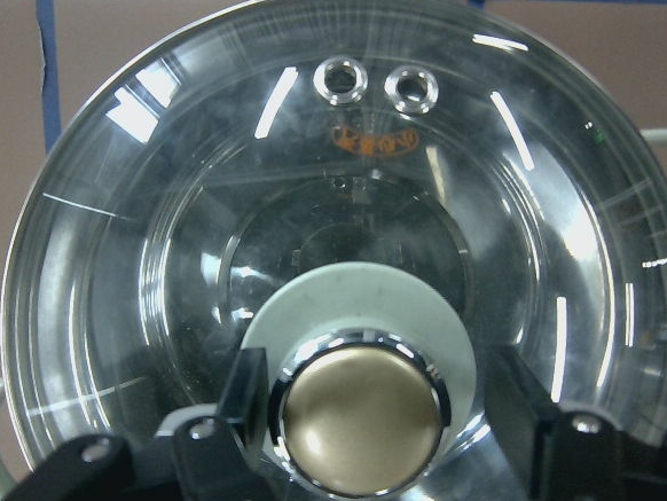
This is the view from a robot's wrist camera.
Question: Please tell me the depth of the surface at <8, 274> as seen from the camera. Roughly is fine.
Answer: 175 millimetres

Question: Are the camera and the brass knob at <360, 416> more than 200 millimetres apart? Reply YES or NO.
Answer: NO

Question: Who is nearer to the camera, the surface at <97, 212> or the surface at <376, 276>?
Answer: the surface at <376, 276>

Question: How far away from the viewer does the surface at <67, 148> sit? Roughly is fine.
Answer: 180 millimetres

